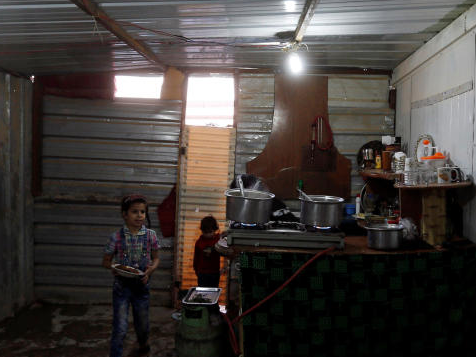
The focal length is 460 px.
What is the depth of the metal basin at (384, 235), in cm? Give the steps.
Edge pixels: (366, 237), (403, 237)
Actual size ≈ 34.9 cm
Size in pixels = 403 − 366 = 37 px
Depth = focal length × actual size ÷ size in pixels = 460 × 34.9 ÷ 37 = 433.9 cm
